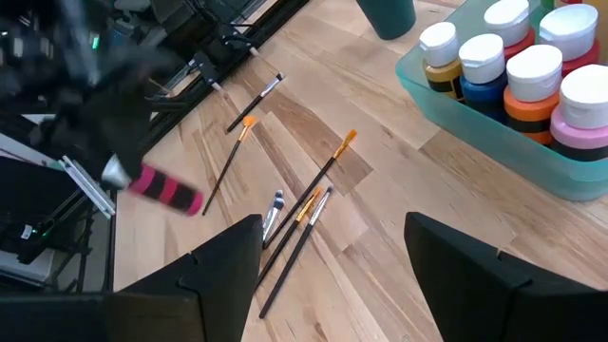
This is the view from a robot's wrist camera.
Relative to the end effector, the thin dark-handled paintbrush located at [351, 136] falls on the right.
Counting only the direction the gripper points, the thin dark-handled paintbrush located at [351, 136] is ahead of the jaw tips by 26.2 centimetres.
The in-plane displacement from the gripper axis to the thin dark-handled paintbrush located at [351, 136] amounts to 3.9 centimetres to the right and 3.5 centimetres down.
